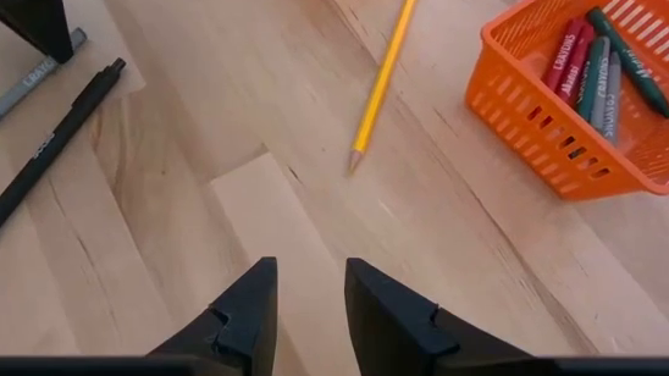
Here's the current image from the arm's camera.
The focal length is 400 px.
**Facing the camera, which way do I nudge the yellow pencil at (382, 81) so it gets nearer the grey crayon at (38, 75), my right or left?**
right

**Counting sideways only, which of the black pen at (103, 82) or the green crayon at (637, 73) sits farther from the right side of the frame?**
the black pen

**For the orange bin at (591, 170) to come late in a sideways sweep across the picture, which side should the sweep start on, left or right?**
left

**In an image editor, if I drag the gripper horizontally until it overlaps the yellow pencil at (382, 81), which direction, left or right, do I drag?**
right

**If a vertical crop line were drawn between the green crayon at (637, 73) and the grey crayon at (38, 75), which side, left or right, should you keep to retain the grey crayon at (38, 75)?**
left

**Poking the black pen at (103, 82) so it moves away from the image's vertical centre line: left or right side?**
right

